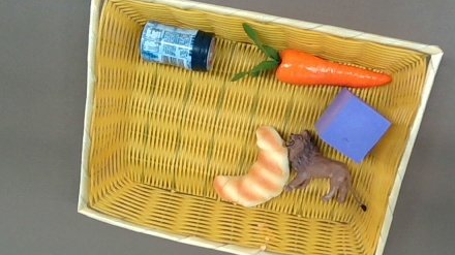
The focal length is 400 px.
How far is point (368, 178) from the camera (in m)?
0.532
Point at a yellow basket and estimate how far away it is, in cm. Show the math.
Position in the image: (91, 127)
Opposite edges: (87, 104), (408, 162)
Size in the image = sqrt((408 - 87)^2 + (162 - 104)^2) = 326 px
True size ≈ 38.3 cm
Depth = focal length * true size / size in the image = 400 * 38.3 / 326 = 47.0 cm
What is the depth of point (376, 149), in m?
0.523
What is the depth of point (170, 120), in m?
0.529
